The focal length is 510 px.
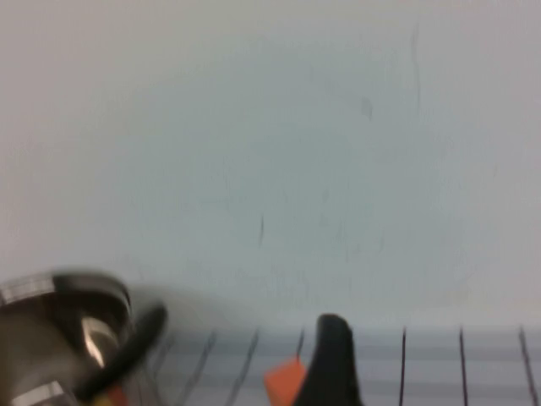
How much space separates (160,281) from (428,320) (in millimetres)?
270

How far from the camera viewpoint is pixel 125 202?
50.2 centimetres

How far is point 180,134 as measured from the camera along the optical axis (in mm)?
452

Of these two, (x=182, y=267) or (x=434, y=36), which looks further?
(x=182, y=267)

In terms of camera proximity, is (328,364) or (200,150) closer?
(328,364)

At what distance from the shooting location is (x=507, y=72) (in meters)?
0.36

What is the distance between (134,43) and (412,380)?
0.36 meters

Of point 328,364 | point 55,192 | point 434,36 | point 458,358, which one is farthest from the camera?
point 55,192

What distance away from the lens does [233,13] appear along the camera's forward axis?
395mm

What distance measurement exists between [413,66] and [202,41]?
0.17 metres

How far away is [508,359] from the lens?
16.81 inches

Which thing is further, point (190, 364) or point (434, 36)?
point (190, 364)

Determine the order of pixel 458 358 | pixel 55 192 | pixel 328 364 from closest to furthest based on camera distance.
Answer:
1. pixel 328 364
2. pixel 458 358
3. pixel 55 192

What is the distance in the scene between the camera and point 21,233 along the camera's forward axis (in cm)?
55.8

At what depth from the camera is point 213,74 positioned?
1.377 ft

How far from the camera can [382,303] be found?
0.48 meters

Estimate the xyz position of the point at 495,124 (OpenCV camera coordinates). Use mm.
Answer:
(167, -66, 382)

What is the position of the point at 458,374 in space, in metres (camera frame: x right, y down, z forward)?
(0.156, 0.131, 0.424)

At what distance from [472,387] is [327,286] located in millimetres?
147

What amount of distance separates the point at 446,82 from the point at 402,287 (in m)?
0.18

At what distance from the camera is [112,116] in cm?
46.1

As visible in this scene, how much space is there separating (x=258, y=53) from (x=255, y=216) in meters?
0.14

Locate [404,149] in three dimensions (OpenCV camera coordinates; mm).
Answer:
(107, -51, 407)
